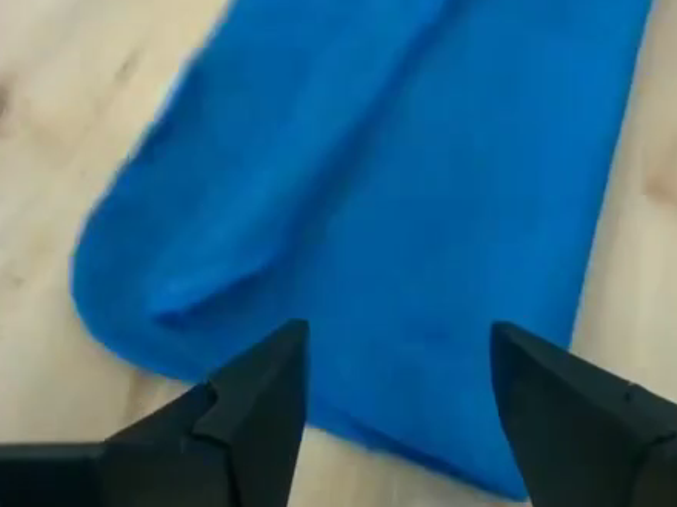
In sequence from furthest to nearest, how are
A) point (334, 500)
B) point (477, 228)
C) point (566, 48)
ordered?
1. point (566, 48)
2. point (477, 228)
3. point (334, 500)

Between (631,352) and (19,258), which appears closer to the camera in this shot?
(19,258)

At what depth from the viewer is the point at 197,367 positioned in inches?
5.29

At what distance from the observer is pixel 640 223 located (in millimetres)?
180

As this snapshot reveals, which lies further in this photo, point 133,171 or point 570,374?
point 133,171

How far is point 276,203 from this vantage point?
0.151m

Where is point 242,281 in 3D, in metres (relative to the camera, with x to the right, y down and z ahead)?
(-0.027, 0.008, 0.143)

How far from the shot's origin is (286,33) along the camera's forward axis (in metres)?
0.172

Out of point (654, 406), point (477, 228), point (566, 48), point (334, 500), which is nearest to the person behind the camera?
point (654, 406)

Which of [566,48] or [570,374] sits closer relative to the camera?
[570,374]

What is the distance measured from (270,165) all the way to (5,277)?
0.255 ft

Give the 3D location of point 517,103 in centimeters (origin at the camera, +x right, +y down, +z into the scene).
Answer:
(6.7, -5.6, 18.2)

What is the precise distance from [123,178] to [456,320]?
0.352 ft

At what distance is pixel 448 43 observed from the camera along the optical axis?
0.185m

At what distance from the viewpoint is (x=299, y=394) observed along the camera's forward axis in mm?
93

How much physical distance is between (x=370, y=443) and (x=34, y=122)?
0.439 feet

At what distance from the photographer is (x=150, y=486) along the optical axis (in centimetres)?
4.1

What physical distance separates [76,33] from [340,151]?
0.092 m

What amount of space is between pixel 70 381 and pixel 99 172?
59 mm

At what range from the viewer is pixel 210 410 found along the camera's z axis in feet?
0.218

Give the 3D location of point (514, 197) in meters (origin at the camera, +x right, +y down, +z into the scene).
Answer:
(0.061, -0.019, 0.169)

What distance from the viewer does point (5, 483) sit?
3.6cm

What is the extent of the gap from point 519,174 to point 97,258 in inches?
5.40
